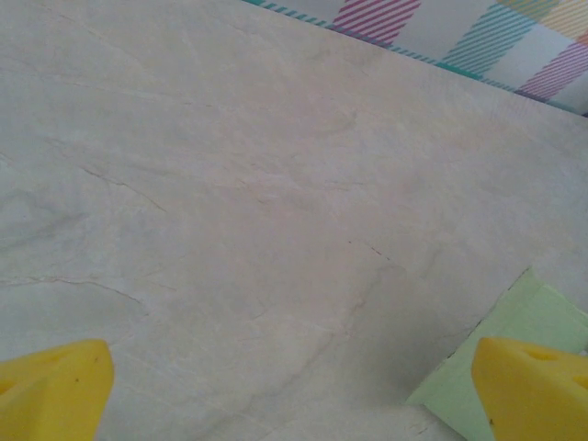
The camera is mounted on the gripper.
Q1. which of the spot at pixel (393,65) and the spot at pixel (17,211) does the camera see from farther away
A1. spot at pixel (393,65)

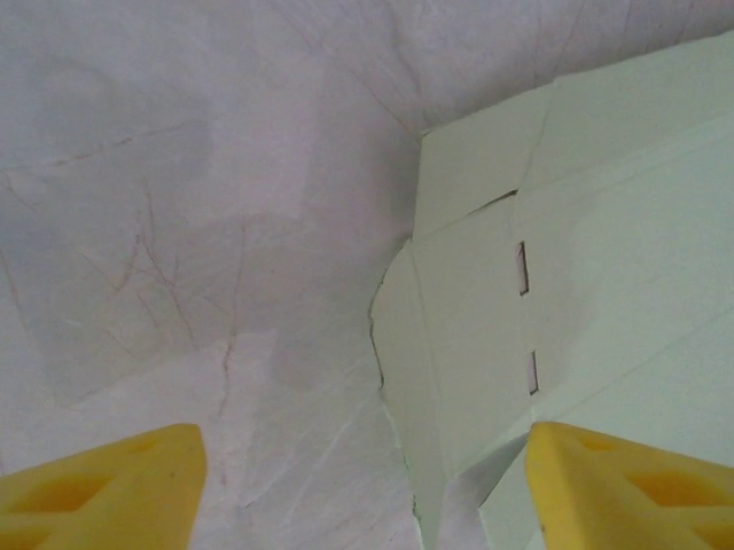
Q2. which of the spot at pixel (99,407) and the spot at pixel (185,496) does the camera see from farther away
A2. spot at pixel (99,407)

